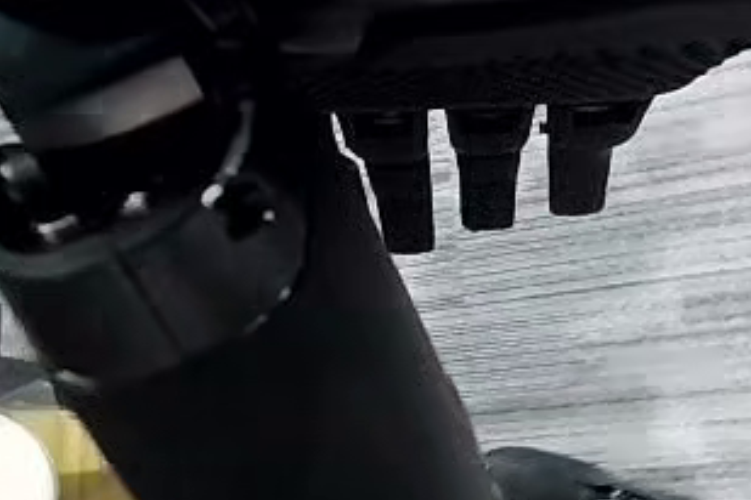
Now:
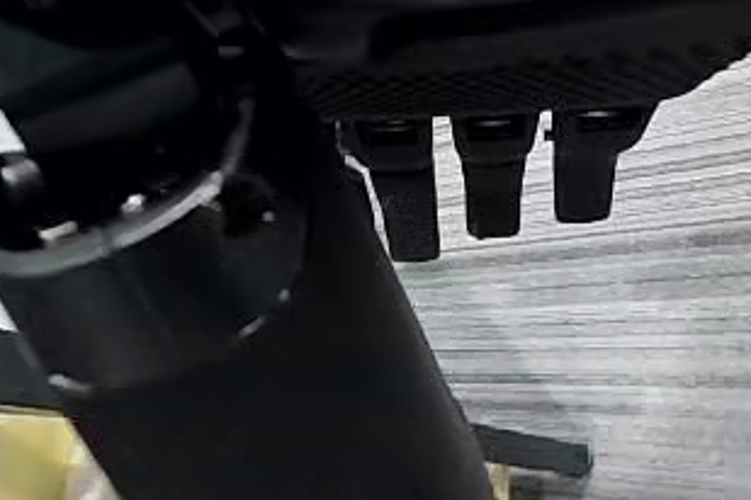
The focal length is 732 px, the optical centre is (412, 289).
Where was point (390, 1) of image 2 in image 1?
on the gripper
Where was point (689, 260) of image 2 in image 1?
hidden
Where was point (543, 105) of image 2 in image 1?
on the gripper
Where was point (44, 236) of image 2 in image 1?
on the gripper
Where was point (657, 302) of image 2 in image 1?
hidden
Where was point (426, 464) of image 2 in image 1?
on the gripper
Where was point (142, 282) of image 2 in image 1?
on the gripper
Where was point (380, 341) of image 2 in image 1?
on the gripper
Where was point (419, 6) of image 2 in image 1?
on the gripper
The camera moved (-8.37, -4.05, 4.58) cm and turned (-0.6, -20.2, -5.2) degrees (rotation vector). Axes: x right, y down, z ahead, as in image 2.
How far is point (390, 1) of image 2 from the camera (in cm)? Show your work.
Match in image 1: it moves with the camera, so can't triangulate
Estimated depth ≈ 5.3 cm
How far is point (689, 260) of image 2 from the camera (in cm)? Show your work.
Match in image 1: hidden, so can't triangulate
Estimated depth ≈ 62.4 cm
